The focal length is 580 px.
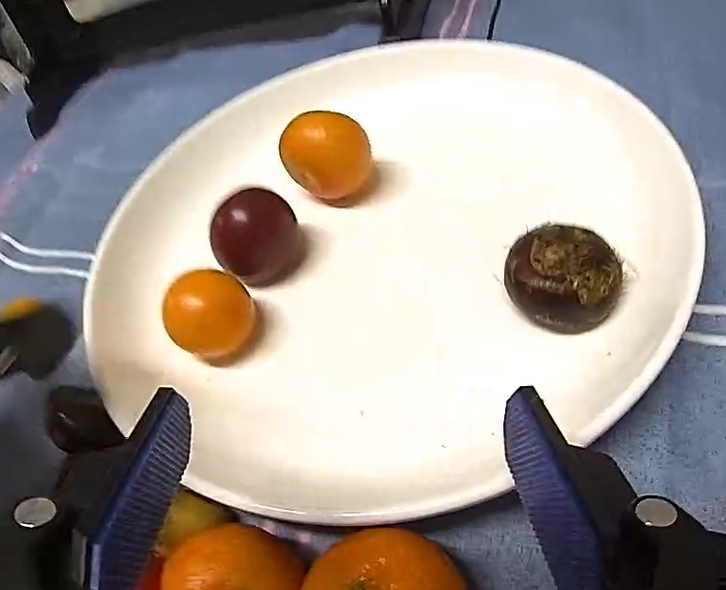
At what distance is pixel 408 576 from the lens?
0.134 metres

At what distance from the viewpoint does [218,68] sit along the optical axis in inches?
16.59

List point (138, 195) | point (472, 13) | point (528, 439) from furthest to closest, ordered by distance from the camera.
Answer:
point (472, 13), point (138, 195), point (528, 439)

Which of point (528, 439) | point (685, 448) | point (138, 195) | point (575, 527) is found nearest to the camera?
point (575, 527)

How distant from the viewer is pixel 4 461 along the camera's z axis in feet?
0.750

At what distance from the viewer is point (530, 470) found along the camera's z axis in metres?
0.105

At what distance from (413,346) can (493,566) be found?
86mm

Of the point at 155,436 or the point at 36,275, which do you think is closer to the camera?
the point at 155,436

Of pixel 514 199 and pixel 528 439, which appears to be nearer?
pixel 528 439

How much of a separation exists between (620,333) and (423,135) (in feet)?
0.494

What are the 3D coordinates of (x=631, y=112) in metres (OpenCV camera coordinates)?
(0.117, -0.077, 0.225)

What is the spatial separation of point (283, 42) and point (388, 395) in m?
0.330

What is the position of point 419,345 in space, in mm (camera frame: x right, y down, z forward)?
(21, 19, 213)

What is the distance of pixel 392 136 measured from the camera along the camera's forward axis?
0.292m

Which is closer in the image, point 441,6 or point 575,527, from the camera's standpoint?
point 575,527

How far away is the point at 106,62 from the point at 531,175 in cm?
45.6

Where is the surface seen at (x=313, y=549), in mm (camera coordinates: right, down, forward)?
(-15, 83, 176)

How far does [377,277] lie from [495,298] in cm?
5.1

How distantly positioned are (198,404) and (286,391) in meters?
0.035

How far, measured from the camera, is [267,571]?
0.148m

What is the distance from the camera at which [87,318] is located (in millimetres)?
221

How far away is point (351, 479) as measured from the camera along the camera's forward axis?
18.0 cm

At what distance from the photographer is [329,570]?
14.1cm
